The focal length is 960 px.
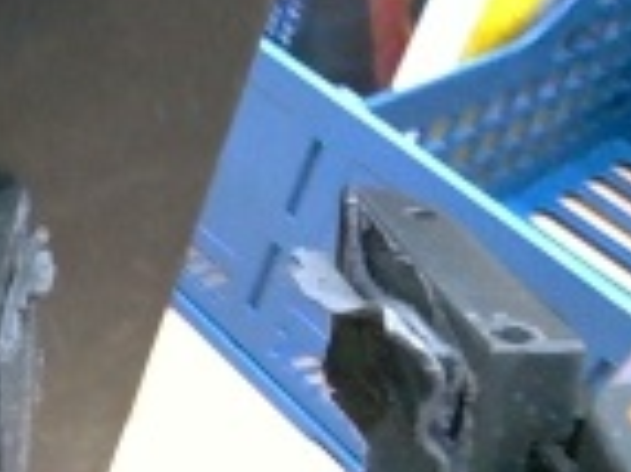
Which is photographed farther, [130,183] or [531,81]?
[531,81]

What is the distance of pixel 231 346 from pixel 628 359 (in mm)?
115

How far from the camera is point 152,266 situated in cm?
16.0

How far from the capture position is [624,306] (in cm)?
21.1

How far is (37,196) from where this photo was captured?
0.399 ft

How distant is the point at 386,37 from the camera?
362 mm

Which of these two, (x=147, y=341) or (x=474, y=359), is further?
(x=147, y=341)

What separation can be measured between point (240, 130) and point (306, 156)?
23 mm

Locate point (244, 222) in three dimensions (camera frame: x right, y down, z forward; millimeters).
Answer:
(-20, -4, 272)

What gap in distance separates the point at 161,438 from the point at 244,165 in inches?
3.07

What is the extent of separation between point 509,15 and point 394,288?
0.748 feet

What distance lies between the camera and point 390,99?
0.261 m

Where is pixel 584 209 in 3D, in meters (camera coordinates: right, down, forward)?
(0.104, -0.011, 0.415)

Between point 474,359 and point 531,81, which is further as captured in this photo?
point 531,81

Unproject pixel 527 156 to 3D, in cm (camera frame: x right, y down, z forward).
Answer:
(7.7, -3.0, 38.6)

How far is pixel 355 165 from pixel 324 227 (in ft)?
0.068

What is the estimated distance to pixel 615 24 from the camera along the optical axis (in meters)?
0.361

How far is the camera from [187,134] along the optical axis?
14.4 centimetres

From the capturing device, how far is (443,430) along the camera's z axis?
8.6cm

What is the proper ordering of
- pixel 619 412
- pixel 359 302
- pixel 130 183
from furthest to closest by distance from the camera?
pixel 130 183 > pixel 359 302 > pixel 619 412

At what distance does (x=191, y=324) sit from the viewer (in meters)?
0.295

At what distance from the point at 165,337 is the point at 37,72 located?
18.8cm

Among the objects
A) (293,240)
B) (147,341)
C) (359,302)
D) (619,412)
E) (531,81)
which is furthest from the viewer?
(531,81)
